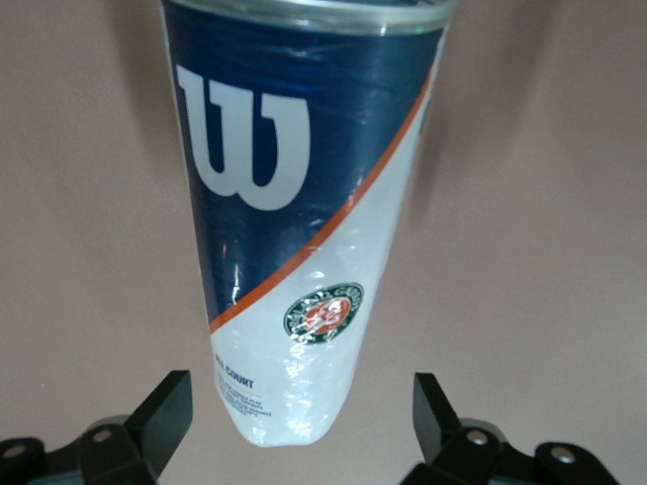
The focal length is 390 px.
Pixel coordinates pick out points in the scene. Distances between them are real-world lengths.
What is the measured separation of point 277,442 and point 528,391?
0.719 ft

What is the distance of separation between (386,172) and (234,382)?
0.114 metres

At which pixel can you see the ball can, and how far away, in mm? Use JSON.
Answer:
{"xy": [303, 217], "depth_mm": 101}

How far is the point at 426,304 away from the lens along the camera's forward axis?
23.8cm

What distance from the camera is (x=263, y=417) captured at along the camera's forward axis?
0.576 feet

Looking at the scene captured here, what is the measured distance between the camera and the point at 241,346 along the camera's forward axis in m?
0.142

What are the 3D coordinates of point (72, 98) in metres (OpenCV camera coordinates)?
(-0.100, -0.059, 0.153)

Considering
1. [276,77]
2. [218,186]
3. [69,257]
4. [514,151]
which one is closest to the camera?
[276,77]

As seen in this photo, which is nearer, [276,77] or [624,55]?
[276,77]

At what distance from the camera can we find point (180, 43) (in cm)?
8.3

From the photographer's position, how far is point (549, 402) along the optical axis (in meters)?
0.321

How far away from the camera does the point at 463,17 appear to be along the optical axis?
0.139 m

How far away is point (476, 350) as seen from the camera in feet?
0.886

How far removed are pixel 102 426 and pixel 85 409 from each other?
25.4 cm

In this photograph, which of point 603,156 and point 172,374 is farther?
point 603,156

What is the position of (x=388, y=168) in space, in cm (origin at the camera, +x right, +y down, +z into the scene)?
(1.6, -2.0, 10.0)

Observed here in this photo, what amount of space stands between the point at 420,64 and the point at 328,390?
132 mm

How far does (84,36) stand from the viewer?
139mm
